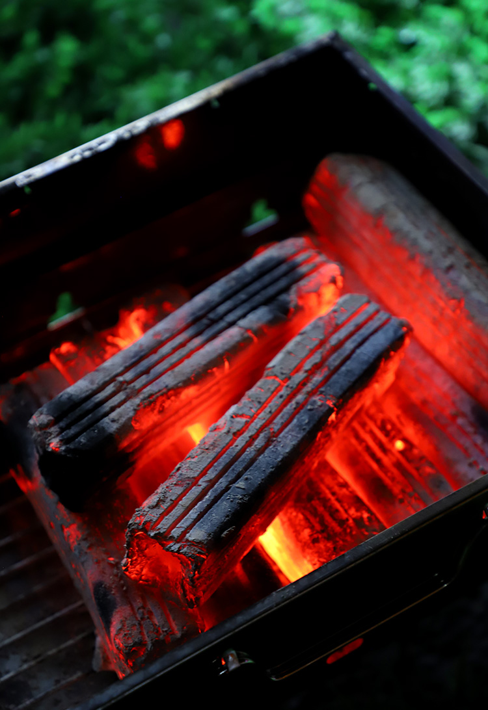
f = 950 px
Between the long charcoal log @ (182, 368) and point (366, 171), the one closer to the camera is the long charcoal log @ (182, 368).
Between the burning ember @ (262, 450) and point (380, 277), the one closer to the camera is the burning ember @ (262, 450).
The burning ember @ (262, 450) lies at a distance from the long charcoal log @ (182, 368) of about 6 cm.
Point (94, 387) appears at a camera distance of 45 cm.
